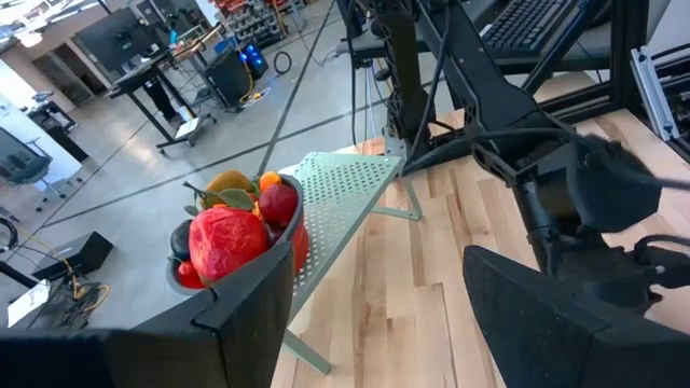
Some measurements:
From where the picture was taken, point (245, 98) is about 460.6 cm away.
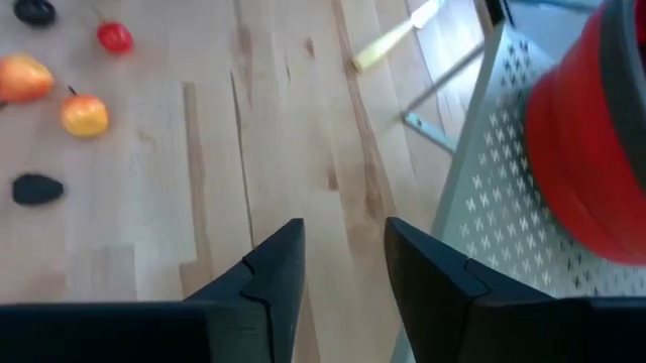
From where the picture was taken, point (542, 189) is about 19.2 cm away.
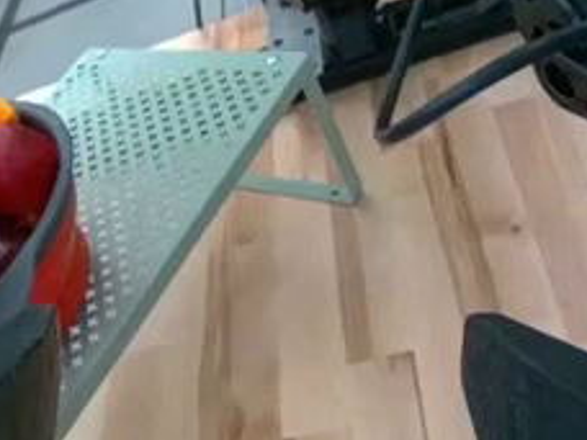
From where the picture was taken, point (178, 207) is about 48.4 cm away.
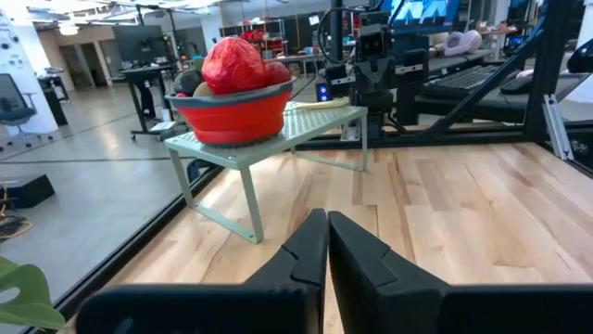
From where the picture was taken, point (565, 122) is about 60.9 cm away.
